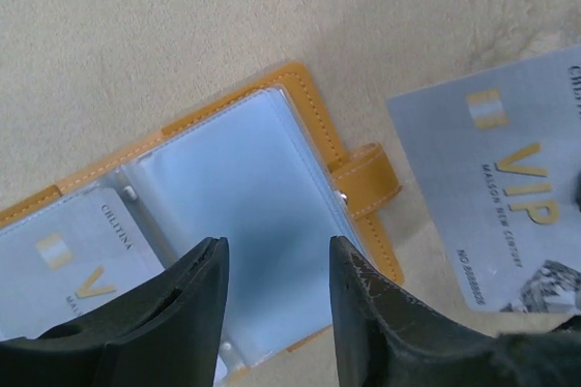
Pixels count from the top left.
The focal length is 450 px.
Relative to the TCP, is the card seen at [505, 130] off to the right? yep
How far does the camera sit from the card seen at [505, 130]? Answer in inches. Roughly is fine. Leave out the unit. 5
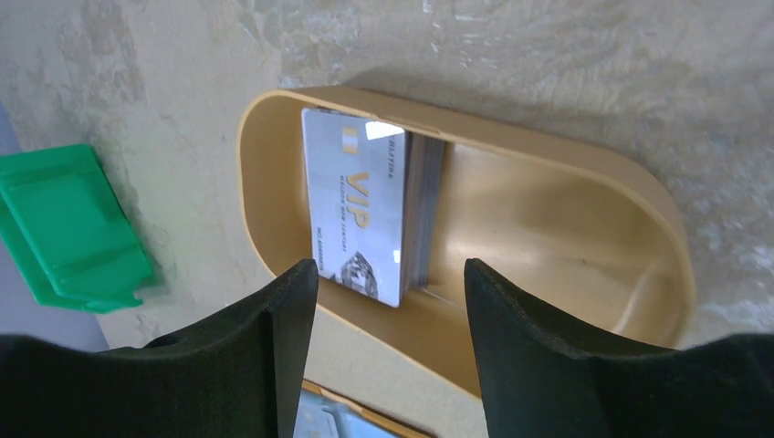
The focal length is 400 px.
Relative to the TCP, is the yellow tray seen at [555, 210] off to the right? yep
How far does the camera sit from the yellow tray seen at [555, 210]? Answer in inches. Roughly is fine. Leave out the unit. 6
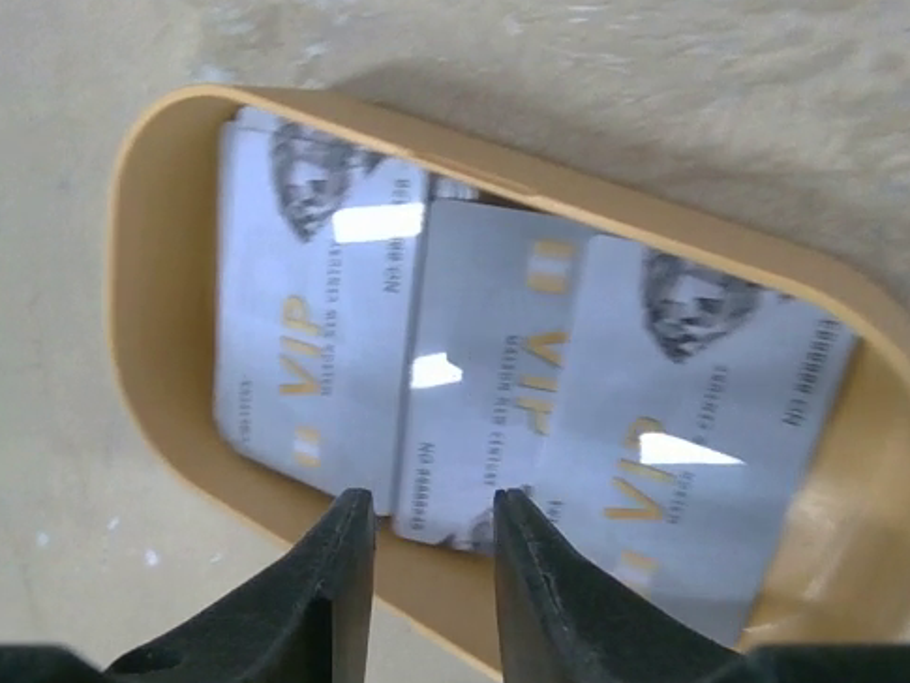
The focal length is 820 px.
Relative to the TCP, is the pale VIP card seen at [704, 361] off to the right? yep
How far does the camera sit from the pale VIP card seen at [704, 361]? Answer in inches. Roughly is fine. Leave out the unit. 7
